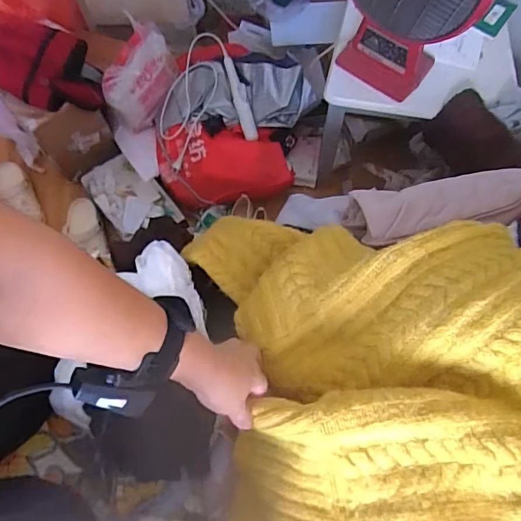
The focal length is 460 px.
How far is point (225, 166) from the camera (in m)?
1.208
